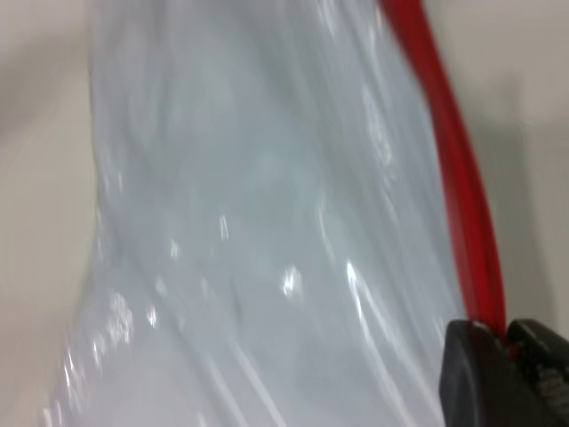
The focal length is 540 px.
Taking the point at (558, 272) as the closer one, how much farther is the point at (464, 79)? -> 5.6 cm
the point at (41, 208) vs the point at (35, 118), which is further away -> The point at (35, 118)
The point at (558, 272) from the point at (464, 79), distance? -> 10.0 cm
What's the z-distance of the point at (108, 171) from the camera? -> 33.7 cm
